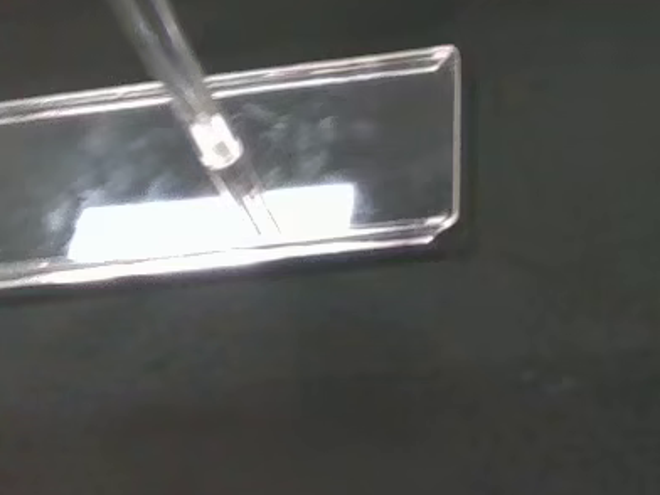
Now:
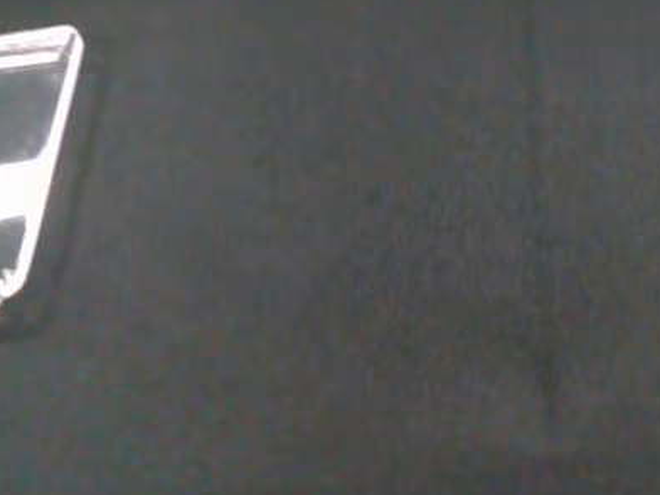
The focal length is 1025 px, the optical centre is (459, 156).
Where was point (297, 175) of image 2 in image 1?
[642, 152]
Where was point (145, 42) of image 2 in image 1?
[507, 59]
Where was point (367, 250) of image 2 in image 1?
out of view
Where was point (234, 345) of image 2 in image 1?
[618, 263]
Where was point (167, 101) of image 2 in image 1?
[533, 100]
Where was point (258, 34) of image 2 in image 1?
[593, 54]
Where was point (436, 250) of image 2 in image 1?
out of view
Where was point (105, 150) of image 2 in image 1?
[493, 133]
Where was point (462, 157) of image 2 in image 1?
out of view
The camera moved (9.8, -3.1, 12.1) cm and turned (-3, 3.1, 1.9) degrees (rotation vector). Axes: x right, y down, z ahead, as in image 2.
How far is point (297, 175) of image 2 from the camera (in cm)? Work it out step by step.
Match in image 1: (642, 152)
Lens distortion: small
Corrected for the turn = (642, 152) rotated by (3, -3.1, -1.9) degrees = (584, 93)
Disparity in x = 584 - 297 = 287 px
Pixels from centre = 584 - 459 = 125 px
Depth = (focal length * move right - pixels from centre * move ahead) / disparity = (1025 * 9.8 - 125 * 12.1) / 287 = (10045 - 1512.5) / 287 = 8532.5 / 287 = 29.7 cm
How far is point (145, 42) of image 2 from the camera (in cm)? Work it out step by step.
Match in image 1: (507, 59)
Lens distortion: small
Corrected for the turn = (507, 59) rotated by (3, -3.1, -1.9) degrees = (447, 4)
Disparity in x = 447 - 145 = 302 px
Pixels from centre = 447 - 459 = -12 px
Depth = (focal length * move right - pixels from centre * move ahead) / disparity = (1025 * 9.8 - (-12) * 12.1) / 302 = (10045 - (-145.2)) / 302 = 10190.2 / 302 = 33.7 cm
